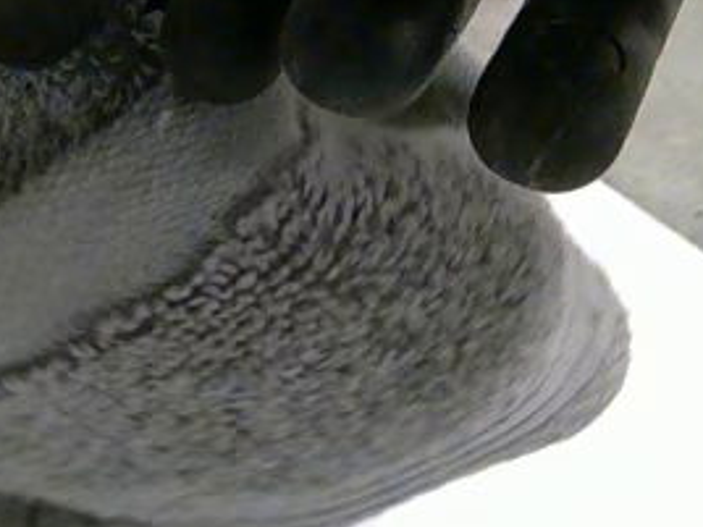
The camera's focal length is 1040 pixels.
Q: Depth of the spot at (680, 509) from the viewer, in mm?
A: Approx. 465 mm.
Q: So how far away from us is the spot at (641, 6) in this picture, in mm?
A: Approx. 113 mm.
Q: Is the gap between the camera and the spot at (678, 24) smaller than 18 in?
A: No.
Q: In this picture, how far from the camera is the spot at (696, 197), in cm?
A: Approx. 67.7 cm.
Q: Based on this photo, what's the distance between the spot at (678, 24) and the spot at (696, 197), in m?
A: Approx. 0.110 m.
